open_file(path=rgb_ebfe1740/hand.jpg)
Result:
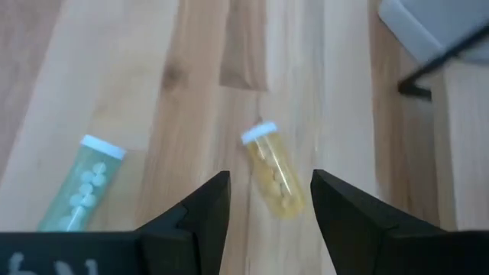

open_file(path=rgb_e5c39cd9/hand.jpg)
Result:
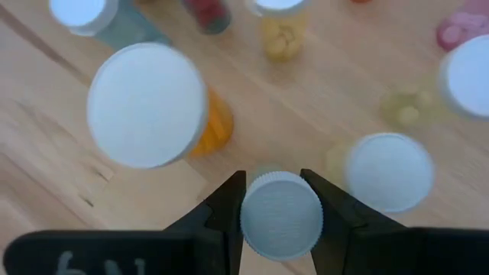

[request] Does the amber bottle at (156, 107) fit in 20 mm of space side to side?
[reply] no
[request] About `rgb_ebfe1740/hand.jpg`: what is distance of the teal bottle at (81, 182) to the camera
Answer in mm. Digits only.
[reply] 155
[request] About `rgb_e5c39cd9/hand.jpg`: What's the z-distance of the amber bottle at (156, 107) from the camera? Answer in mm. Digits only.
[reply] 87
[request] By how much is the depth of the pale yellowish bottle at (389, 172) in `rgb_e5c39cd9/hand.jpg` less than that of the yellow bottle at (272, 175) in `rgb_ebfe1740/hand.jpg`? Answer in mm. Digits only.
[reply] 107
